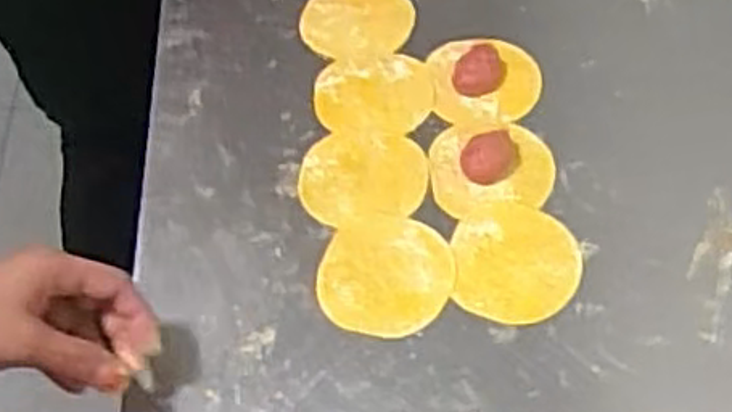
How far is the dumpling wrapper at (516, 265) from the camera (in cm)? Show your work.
Edge pixels: (454, 265), (583, 265)
True size ≈ 8.0 cm
Size in the image = 583 − 454 = 129 px
Focal length ≈ 1040 px
Distance = focal length × true size / size in the image = 1040 × 8.0 / 129 = 64.5 cm
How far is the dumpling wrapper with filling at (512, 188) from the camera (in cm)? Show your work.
Edge pixels: (429, 171), (556, 171)
True size ≈ 8.4 cm
Size in the image = 556 − 429 = 127 px
Distance = focal length × true size / size in the image = 1040 × 8.4 / 127 = 68.8 cm
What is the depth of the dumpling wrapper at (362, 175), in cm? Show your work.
Edge pixels: (297, 179), (428, 179)
True size ≈ 8.7 cm
Size in the image = 428 − 297 = 131 px
Distance = focal length × true size / size in the image = 1040 × 8.7 / 131 = 69.1 cm
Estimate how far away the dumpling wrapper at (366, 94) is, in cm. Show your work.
Edge pixels: (312, 94), (434, 94)
True size ≈ 8.6 cm
Size in the image = 434 − 312 = 122 px
Distance = focal length × true size / size in the image = 1040 × 8.6 / 122 = 73.3 cm
